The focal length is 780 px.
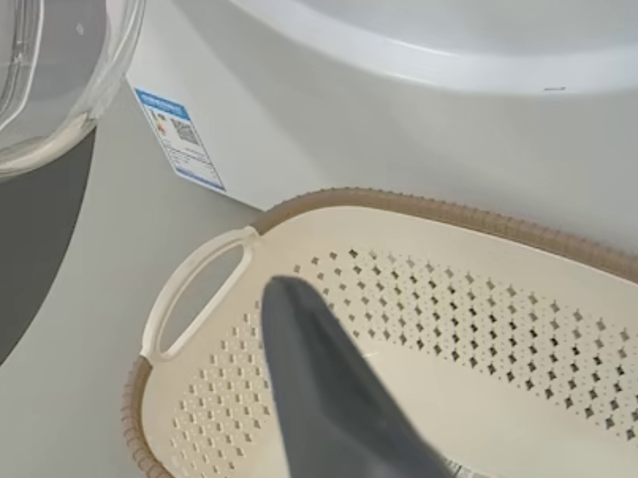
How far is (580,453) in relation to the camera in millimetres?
506

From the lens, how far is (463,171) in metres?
0.470

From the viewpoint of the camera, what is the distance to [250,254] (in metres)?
0.494

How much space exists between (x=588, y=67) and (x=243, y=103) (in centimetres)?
24.0

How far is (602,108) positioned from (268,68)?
0.195m

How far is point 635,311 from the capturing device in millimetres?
443

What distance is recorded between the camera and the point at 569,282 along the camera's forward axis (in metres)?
0.458

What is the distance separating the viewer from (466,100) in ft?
1.392

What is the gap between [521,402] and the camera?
0.530 metres

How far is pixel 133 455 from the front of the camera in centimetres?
40.3

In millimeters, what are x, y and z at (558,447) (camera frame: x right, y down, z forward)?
(130, 119, 510)

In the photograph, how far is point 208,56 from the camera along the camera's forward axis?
0.531 meters

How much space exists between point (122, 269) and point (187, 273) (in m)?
0.217

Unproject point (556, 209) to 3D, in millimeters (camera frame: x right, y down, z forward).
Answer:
(118, -15, 451)

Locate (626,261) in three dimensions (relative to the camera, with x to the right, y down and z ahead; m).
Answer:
(0.141, 0.010, 0.429)
